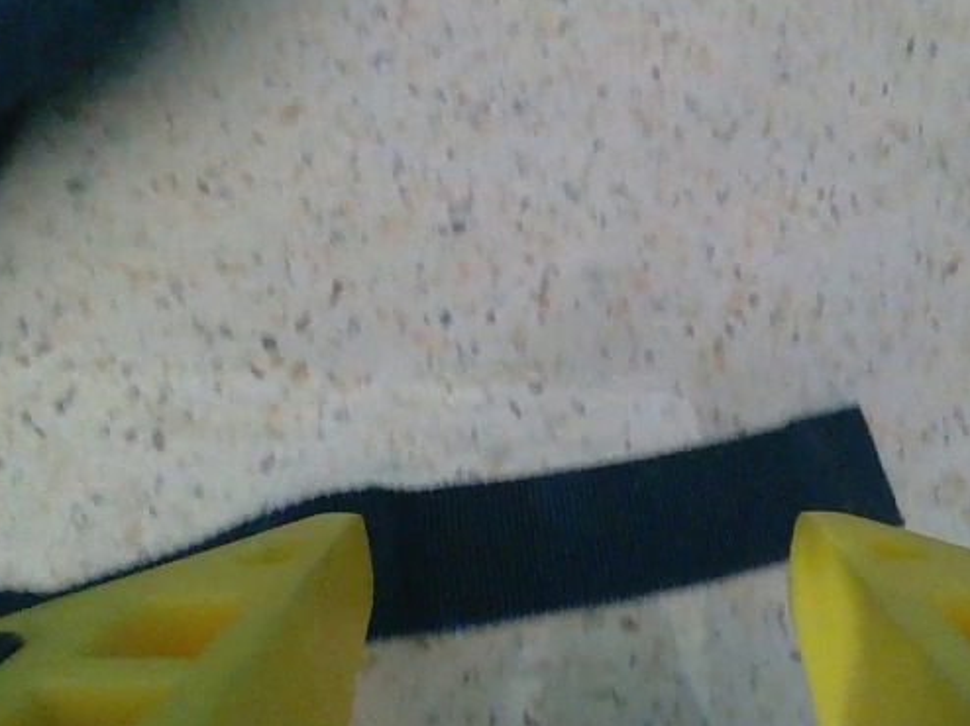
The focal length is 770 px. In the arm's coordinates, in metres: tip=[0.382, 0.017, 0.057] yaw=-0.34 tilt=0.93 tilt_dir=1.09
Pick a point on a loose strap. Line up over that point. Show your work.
Loose strap: pixel (605, 528)
Where the gripper would land: (532, 583)
Gap right in the picture ≈ 0.014 m
Gap up in the picture ≈ 0.009 m
Picture right, in the arm's axes = (cos(yaw), sin(yaw)) = (cos(-0.34), sin(-0.34)) = (0.943, -0.333)
Picture up, in the arm's axes = (-sin(yaw), cos(yaw)) = (0.333, 0.943)
Move = gap right · picture right + gap up · picture up = 0.014 · (0.943, -0.333) + 0.009 · (0.333, 0.943) = (0.016, 0.004) m
Target = tip + move = (0.382, 0.017) + (0.016, 0.004) = (0.398, 0.021) m
Length of the move = √(0.016² + 0.004²) = 0.016 m
Lined up before the move (within 0.02 m)? 0.016 < 0.02, so yes
